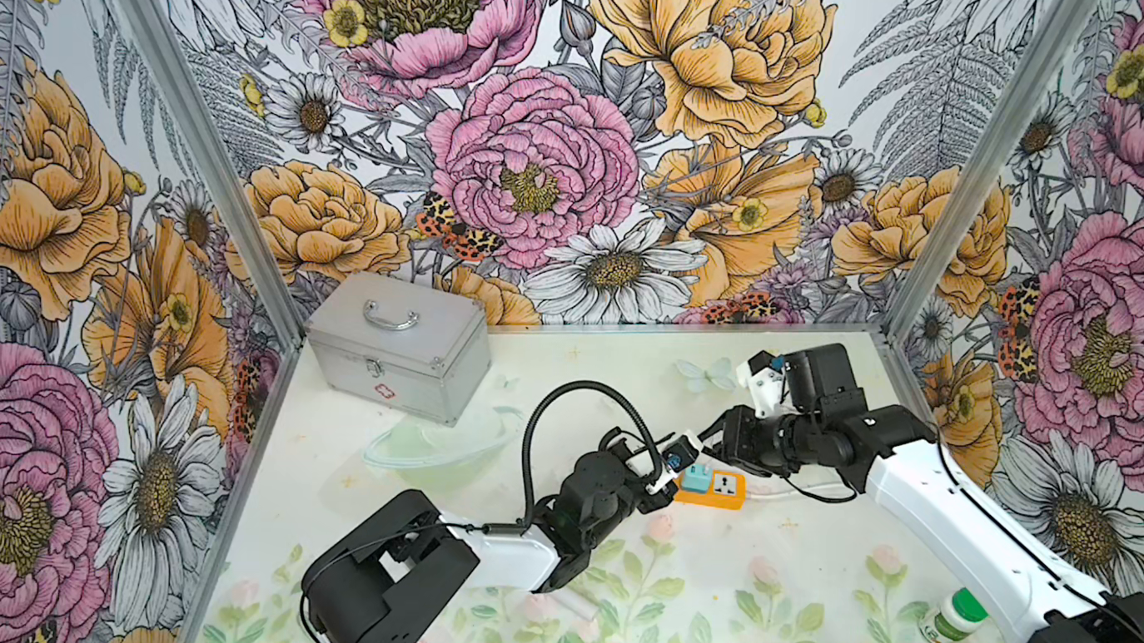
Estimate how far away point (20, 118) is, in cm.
64.9
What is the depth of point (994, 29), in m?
0.86
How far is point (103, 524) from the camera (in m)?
0.77
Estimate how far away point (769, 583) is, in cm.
91.4
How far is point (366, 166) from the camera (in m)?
1.01
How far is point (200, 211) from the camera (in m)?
0.97
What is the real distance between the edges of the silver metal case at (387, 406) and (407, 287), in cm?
20.6
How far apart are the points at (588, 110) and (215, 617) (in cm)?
90.4
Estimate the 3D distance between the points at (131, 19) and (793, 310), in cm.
115.1
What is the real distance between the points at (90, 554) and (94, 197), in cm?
42.3
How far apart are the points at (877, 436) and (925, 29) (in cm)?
63.5
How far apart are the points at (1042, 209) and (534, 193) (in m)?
0.75
